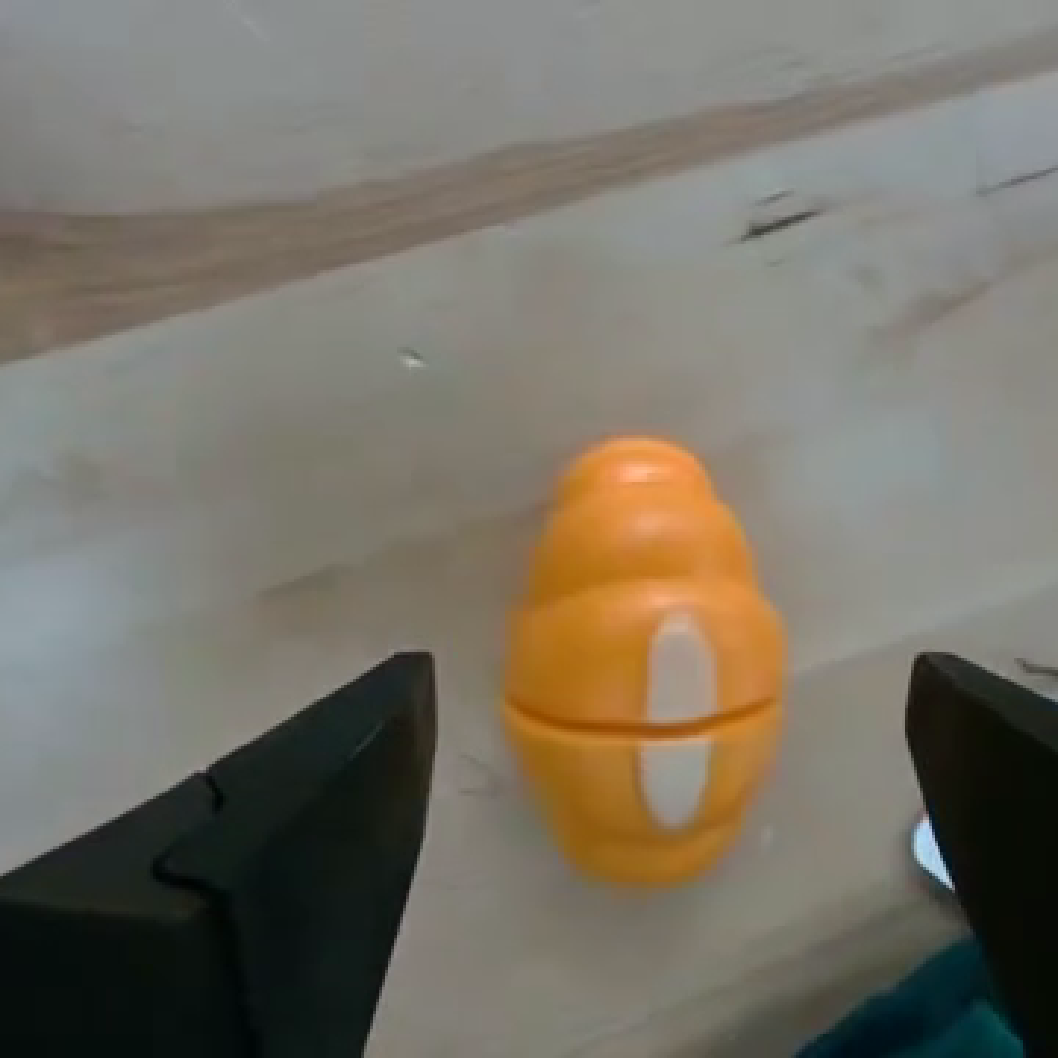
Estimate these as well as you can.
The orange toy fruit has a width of 4.0 centimeters.
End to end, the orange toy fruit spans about 6.6 centimeters.
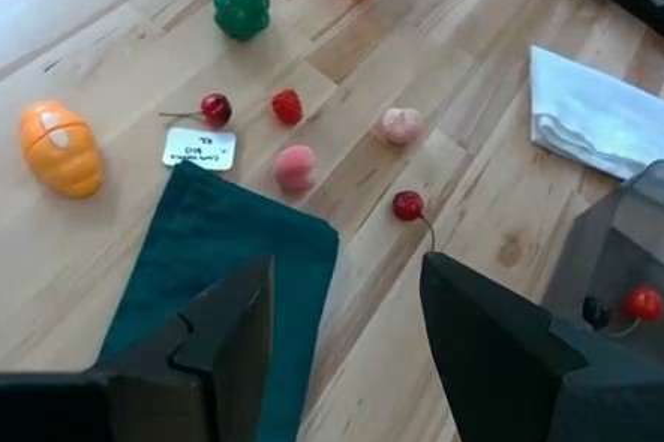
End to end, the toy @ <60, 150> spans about 6.3 centimeters.
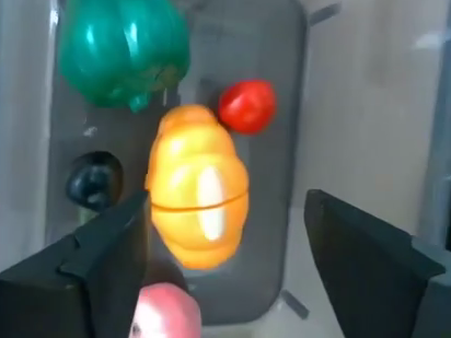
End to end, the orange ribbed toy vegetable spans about 7.0 centimeters.
